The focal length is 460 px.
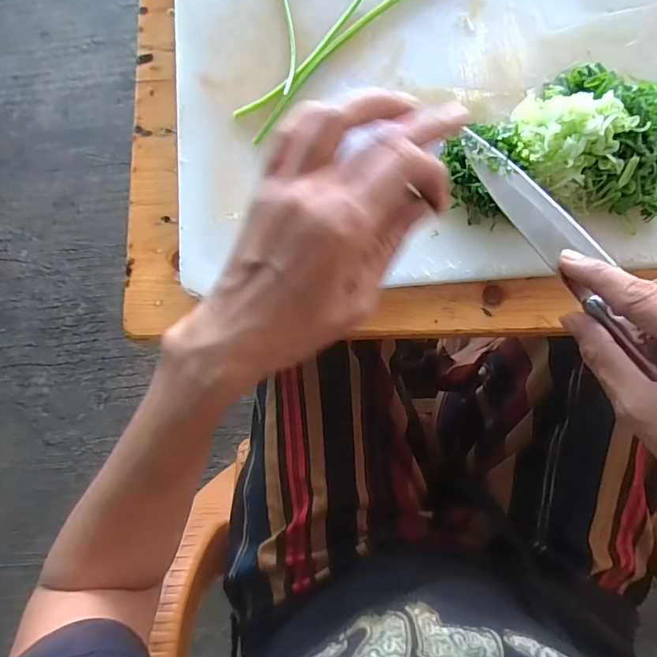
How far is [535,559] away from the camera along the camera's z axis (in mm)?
407

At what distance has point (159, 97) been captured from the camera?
34.4 centimetres

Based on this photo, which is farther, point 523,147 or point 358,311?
point 523,147

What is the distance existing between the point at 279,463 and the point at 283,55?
1.118 ft

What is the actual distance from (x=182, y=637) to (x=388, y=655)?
0.288 metres

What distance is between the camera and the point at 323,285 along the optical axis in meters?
0.200

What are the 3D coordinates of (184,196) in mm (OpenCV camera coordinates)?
(-93, -85, 313)

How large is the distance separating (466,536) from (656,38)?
0.418m

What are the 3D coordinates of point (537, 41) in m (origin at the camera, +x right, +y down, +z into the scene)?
(0.137, -0.185, 0.305)

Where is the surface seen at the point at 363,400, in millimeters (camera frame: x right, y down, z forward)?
(37, 74, 456)

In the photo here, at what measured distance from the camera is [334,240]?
0.191m

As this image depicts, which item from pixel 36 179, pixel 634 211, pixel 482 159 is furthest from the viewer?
pixel 36 179

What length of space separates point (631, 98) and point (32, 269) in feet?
3.524

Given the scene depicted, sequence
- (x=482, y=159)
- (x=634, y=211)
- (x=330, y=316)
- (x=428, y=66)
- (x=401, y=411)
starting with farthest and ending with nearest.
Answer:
(x=401, y=411) > (x=428, y=66) > (x=634, y=211) > (x=482, y=159) > (x=330, y=316)

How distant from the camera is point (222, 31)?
1.073 ft

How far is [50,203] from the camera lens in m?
1.015

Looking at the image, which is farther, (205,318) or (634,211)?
(634,211)

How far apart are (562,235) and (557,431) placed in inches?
10.23

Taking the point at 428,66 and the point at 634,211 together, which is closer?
the point at 634,211

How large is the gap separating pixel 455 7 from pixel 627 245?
0.627 feet

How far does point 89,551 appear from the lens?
259 mm

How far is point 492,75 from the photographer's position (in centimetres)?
30.3

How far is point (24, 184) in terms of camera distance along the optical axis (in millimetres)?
998
